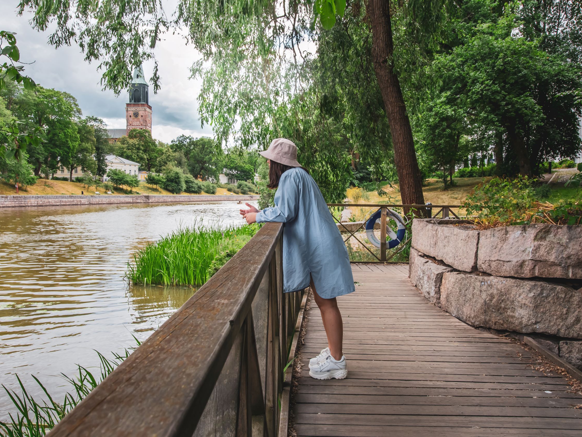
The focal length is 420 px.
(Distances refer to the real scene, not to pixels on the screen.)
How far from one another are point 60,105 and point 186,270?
161 ft

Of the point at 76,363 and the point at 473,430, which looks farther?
the point at 76,363

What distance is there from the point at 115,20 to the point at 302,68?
3.91 meters

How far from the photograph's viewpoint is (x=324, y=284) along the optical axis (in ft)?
8.38

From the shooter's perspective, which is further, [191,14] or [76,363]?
[191,14]

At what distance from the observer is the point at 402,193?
8208 millimetres

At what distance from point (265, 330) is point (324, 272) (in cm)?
80

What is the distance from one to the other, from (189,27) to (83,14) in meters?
2.07

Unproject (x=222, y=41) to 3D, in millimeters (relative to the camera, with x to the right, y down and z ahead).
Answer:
(-1336, -3467, 8152)

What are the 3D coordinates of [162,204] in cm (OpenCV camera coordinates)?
(-1577, -177, 5111)

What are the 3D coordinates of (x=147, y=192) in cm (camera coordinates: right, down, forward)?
(-2128, -386, 6159)

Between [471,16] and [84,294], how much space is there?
1027 inches

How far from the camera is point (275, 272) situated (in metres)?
2.24

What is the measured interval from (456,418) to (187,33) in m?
9.01

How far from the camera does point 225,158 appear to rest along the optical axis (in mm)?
10431

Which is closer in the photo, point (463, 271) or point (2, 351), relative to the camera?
point (463, 271)

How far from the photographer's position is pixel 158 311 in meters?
7.80

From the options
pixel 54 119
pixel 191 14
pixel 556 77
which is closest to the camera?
pixel 191 14

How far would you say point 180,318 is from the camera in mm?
883

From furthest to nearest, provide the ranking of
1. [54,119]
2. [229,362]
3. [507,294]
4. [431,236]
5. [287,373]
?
[54,119], [431,236], [507,294], [287,373], [229,362]

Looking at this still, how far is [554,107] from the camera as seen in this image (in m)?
23.4

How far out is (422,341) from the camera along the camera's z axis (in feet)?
12.1

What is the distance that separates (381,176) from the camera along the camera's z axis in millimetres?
12385
